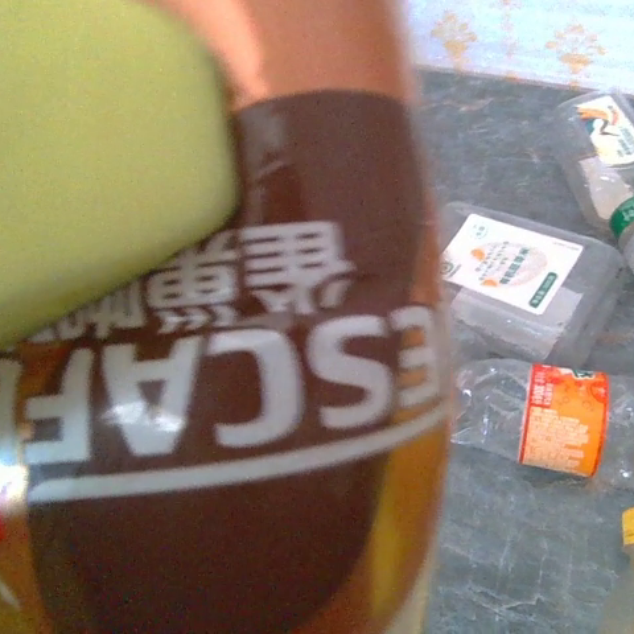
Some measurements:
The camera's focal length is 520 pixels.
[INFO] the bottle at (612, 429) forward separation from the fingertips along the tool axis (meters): 0.14
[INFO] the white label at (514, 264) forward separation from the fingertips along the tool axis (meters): 0.25
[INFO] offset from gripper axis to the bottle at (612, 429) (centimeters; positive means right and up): 11, -10
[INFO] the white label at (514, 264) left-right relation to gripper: right
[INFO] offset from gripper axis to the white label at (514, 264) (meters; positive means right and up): 0.08, -0.05
